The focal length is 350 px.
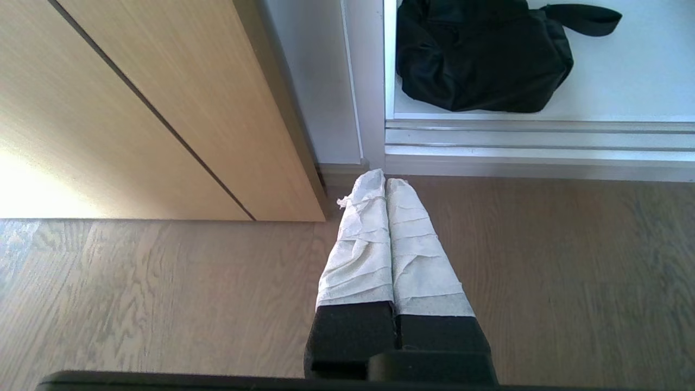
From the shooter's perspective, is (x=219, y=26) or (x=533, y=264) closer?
(x=219, y=26)

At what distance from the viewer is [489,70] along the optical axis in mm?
721

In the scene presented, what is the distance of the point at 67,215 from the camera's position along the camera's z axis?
0.81 meters

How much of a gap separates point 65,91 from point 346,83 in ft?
1.16

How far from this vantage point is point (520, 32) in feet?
2.50

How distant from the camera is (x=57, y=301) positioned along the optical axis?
758 mm

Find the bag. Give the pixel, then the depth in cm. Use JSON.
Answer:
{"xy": [480, 55], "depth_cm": 75.1}

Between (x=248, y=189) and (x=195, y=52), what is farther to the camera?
(x=248, y=189)

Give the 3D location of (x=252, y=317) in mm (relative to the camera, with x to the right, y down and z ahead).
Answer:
(-191, 240, 708)

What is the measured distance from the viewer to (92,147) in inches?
20.10

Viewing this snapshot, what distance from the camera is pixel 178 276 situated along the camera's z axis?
0.76 metres

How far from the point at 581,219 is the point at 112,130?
0.86 meters

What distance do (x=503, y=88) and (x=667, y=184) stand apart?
426mm

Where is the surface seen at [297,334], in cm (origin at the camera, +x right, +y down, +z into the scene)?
(-9.7, 26.4, 68.7)

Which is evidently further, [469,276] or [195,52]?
[469,276]

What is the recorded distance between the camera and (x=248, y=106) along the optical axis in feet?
1.34

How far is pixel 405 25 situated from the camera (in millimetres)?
744

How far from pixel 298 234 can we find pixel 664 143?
0.78 metres
